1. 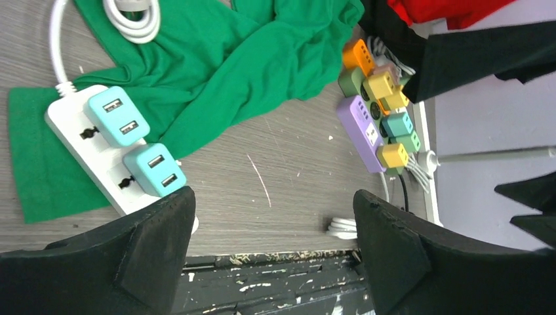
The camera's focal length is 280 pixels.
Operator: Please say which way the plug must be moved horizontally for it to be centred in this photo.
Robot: right
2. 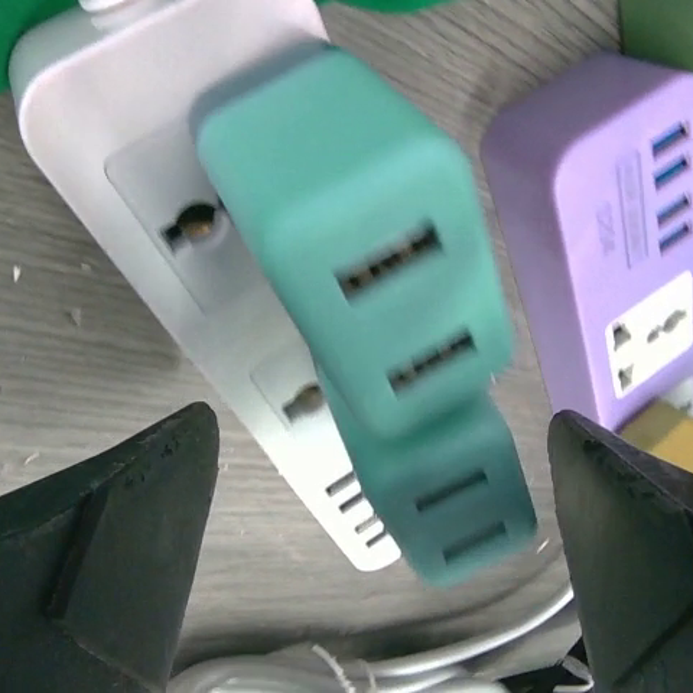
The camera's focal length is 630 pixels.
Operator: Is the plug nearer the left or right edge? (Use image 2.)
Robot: right
